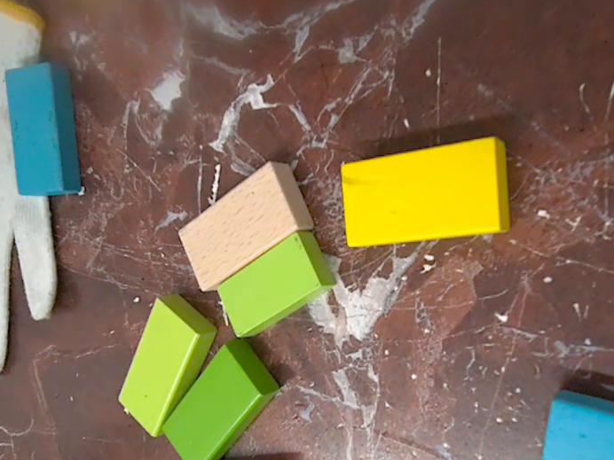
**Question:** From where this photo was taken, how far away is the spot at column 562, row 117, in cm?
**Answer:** Around 20.8cm.

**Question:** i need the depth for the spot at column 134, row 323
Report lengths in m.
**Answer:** I'd say 0.320m.

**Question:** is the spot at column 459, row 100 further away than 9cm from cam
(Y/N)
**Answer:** Y

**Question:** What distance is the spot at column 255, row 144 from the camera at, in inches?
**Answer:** It's 10.9in away.

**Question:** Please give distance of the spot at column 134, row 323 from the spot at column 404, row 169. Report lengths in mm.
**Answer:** About 172mm, straight-line.

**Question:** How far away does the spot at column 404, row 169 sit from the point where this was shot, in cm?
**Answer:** It's roughly 22.4cm from the lens.

